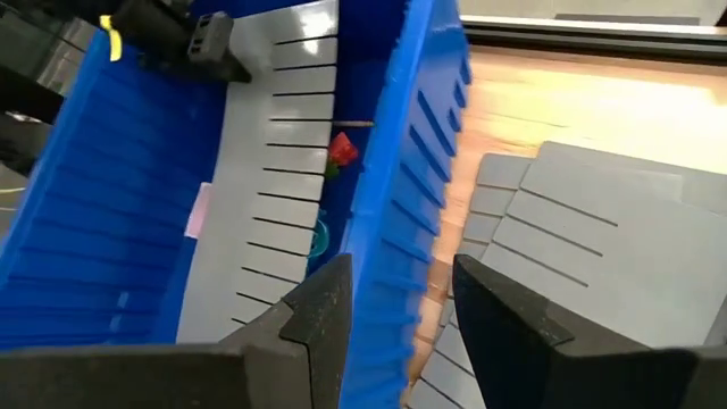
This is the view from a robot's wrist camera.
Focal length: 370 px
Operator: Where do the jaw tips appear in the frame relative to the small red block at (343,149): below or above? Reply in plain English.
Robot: In the frame, the jaw tips are below the small red block at (343,149).
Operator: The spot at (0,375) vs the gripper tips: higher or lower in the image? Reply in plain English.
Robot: In the image, the spot at (0,375) appears lower than the gripper tips.
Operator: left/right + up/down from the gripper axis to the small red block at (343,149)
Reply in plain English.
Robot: Aligning the claw with the small red block at (343,149) in the gripper's frame takes 4.2 centimetres left and 3.4 centimetres down.
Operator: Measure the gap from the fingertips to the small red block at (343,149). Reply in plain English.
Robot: The gap from the gripper tips to the small red block at (343,149) is around 33.4 centimetres.
